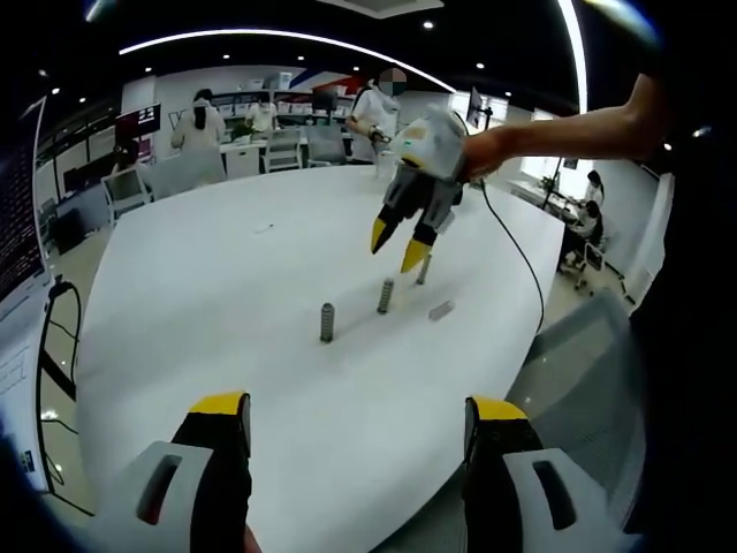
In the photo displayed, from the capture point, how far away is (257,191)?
0.78 m

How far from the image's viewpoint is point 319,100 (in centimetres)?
314.2

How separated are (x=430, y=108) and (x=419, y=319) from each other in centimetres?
28.6

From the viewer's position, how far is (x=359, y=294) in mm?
390

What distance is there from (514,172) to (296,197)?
530.0 centimetres

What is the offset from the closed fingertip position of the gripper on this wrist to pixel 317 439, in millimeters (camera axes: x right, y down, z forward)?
(-48, 91, 88)

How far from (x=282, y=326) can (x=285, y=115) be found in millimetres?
5877

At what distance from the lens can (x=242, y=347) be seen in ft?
0.91

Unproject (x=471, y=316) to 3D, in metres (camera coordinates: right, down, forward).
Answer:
(0.183, 0.048, 0.378)

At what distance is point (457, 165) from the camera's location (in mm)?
227

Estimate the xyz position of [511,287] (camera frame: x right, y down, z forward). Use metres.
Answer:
(0.332, -0.001, 0.469)

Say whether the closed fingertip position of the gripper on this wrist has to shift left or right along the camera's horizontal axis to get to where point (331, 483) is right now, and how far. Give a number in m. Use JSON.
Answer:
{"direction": "left", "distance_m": 0.032}

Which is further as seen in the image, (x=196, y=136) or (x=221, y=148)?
(x=221, y=148)

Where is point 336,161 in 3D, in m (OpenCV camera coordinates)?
(-0.249, -1.226, 2.143)

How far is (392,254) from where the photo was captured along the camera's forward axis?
0.51 metres

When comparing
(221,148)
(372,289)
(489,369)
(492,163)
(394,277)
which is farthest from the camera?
(221,148)

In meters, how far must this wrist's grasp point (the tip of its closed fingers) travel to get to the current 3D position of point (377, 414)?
0.14

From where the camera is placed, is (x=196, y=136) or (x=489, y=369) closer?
(x=489, y=369)

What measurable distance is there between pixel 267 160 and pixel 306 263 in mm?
2793

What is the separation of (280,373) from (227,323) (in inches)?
4.60

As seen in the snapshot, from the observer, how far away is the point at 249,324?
0.31 meters

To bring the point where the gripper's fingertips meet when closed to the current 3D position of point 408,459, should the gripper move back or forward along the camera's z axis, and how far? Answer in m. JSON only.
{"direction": "forward", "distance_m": 0.079}

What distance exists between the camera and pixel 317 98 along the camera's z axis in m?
3.11

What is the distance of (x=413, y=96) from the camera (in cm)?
499.6

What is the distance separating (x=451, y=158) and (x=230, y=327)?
1.130ft

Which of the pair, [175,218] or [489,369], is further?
[175,218]

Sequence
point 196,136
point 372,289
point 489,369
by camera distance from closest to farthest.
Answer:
point 489,369
point 372,289
point 196,136
